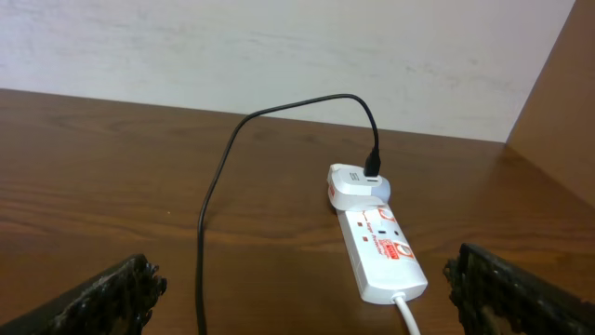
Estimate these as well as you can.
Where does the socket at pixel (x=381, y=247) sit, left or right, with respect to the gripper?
right
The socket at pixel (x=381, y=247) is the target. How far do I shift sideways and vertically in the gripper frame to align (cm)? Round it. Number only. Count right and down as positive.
(9, 13)
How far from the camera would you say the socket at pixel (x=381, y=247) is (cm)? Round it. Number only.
30
